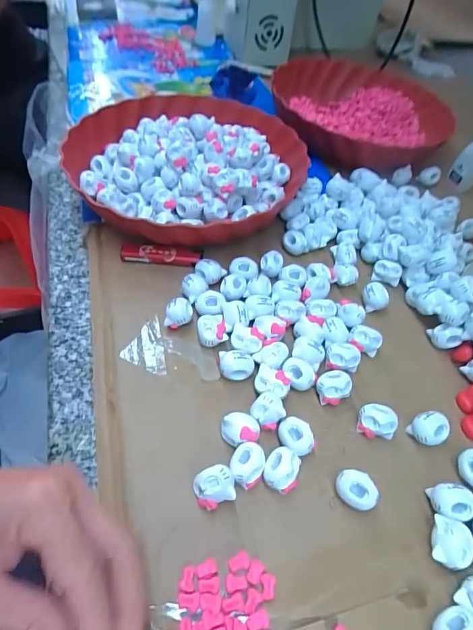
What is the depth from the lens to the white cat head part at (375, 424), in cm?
28.3
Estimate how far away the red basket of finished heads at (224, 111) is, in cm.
42.3
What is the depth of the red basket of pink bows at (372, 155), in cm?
54.8
